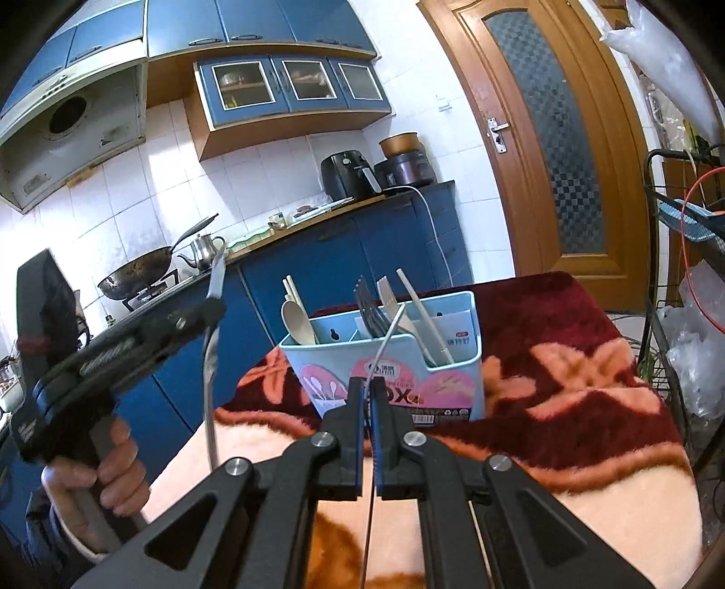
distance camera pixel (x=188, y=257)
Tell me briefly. It's about 102.1 cm away.
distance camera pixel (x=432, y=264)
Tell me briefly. It's about 133.1 cm away.
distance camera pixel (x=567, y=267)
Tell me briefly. It's about 110.0 cm away.
